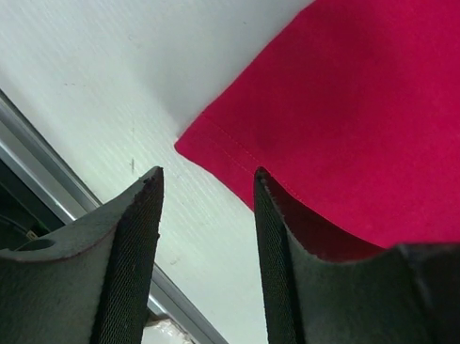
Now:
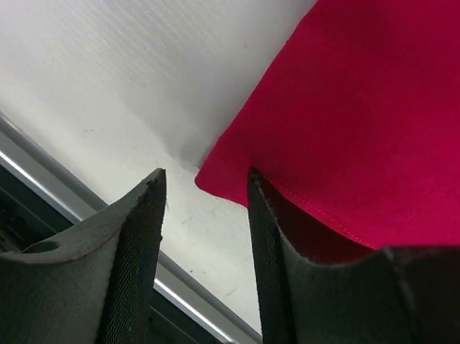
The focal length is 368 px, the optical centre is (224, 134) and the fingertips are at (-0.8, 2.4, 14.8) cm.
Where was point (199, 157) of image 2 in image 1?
[183, 122]
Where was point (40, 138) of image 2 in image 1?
[8, 87]
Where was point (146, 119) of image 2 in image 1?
[136, 79]
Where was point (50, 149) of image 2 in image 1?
[16, 99]
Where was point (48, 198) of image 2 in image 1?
[1, 152]
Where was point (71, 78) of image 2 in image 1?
[64, 29]
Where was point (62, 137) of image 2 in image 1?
[35, 89]
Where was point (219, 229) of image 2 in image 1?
[180, 195]
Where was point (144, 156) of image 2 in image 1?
[123, 116]
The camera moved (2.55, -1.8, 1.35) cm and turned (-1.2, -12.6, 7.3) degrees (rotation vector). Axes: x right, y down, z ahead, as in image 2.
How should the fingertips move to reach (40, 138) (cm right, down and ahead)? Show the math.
In image 1: (8, 87)
Lens distortion: small
With the camera's turn undone = (8, 87) rotated by (1.2, 12.6, -7.3) degrees = (101, 104)
Disparity in x = 101 - 40 = 61 px
Pixels from centre = 101 - 224 = -123 px
Depth = (focal length * move right - pixels from centre * move ahead) / disparity = (368 * 2.55 - (-123) * 1.35) / 61 = (938.4 - (-166.05)) / 61 = 1104.45 / 61 = 18.1 cm
Right of the camera = (x - centre x) * depth / focal length = (40 - 224) * 18.1 / 368 = -9.1 cm
Down from the camera = (y - centre y) * depth / focal length = (138 - 134) * 18.1 / 368 = 0.2 cm
From the fingertips = (right, down, depth) - fingertips = (-9.1, 0.2, 18.1) - (-0.8, 2.4, 14.8) = (-8.3, -2.2, 3.3) cm
Would closing now pinch that exact spot? no
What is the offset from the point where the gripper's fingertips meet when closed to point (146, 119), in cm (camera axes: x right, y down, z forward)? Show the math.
In image 1: (136, 79)
Lens distortion: small
With the camera's turn undone = (136, 79) rotated by (1.2, 12.6, -7.3) degrees = (212, 79)
Disparity in x = 212 - 146 = 66 px
Pixels from centre = 212 - 224 = -12 px
Depth = (focal length * move right - pixels from centre * move ahead) / disparity = (368 * 2.55 - (-12) * 1.35) / 66 = (938.4 - (-16.2)) / 66 = 954.6 / 66 = 14.5 cm
Right of the camera = (x - centre x) * depth / focal length = (146 - 224) * 14.5 / 368 = -3.1 cm
Down from the camera = (y - centre y) * depth / focal length = (119 - 134) * 14.5 / 368 = -0.6 cm
From the fingertips = (right, down, depth) - fingertips = (-3.1, -0.6, 14.5) - (-0.8, 2.4, 14.8) = (-2.3, -3.0, -0.3) cm
Would closing now pinch that exact spot? no
